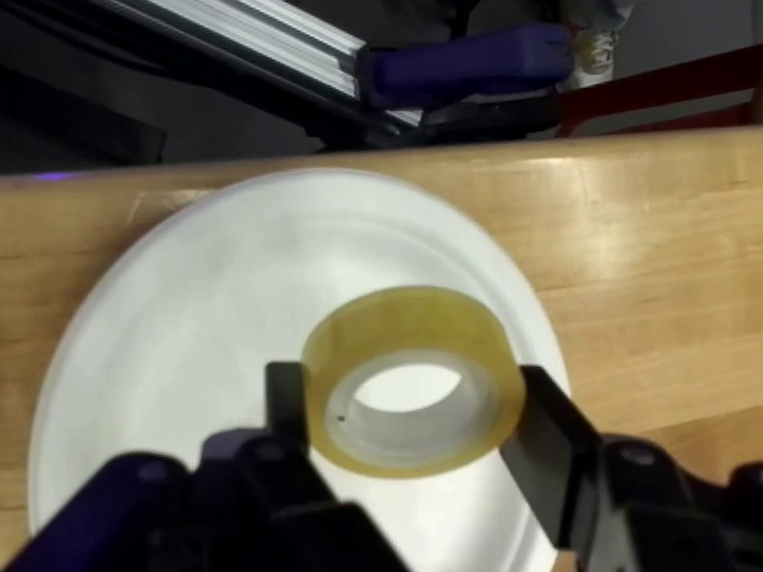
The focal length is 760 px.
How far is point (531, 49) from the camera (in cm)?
29.5
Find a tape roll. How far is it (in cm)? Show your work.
Position in the image: (410, 319)
Endpoints: (305, 392), (520, 372)
Size in the image = √((520 - 305)² + (392 - 372)²) = 216 px
Actual size ≈ 4.4 cm
Distance = focal length × actual size / size in the image = 760 × 4.4 / 216 = 15.5 cm
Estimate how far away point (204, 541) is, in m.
0.11
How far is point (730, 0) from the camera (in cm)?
154.7
